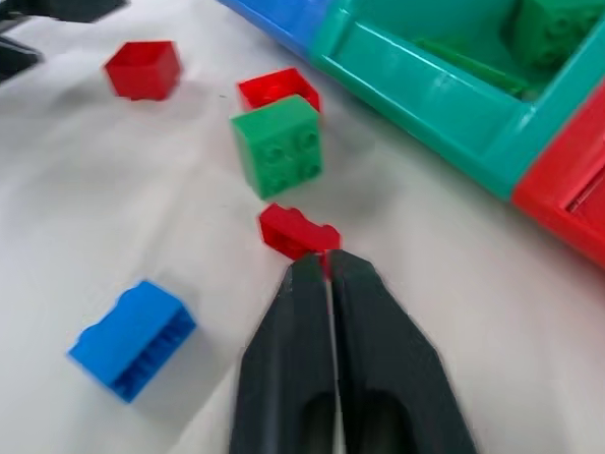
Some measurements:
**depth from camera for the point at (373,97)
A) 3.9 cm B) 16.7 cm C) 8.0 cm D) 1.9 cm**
B

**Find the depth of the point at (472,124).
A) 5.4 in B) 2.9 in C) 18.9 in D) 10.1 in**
A

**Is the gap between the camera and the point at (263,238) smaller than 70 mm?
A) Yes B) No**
B

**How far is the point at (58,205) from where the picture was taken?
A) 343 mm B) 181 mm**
B

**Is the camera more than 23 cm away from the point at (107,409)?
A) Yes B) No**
B

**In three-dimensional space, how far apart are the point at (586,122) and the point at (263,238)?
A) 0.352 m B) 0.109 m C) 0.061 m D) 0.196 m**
B

